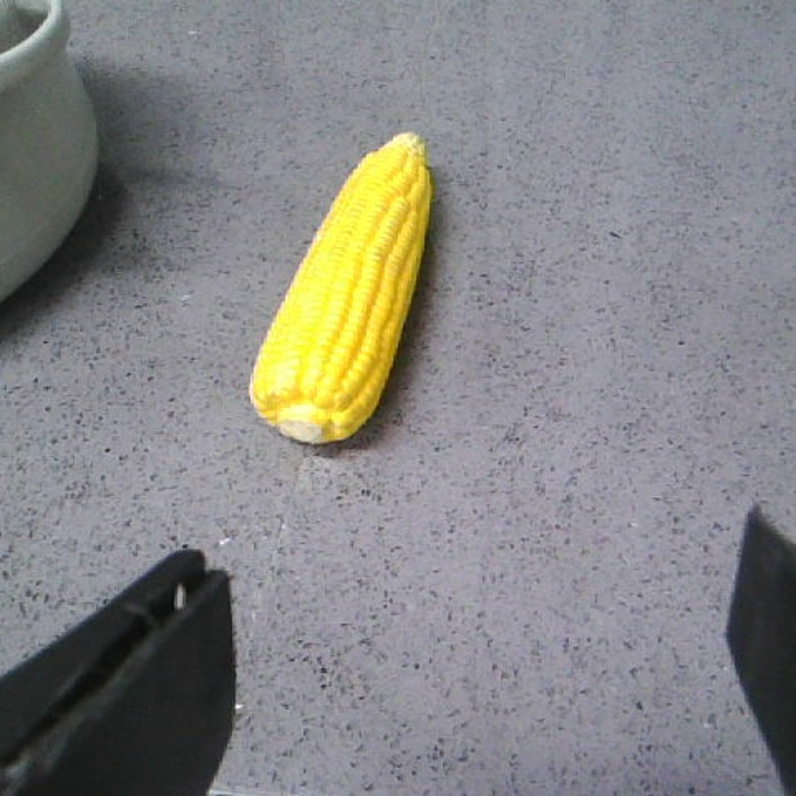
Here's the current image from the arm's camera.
To drag the pot at (14,115) away from the centre of the photo, which way should it be pulled, left or right? left
Which side of the image centre has room free of the pot at (14,115), left or right? right
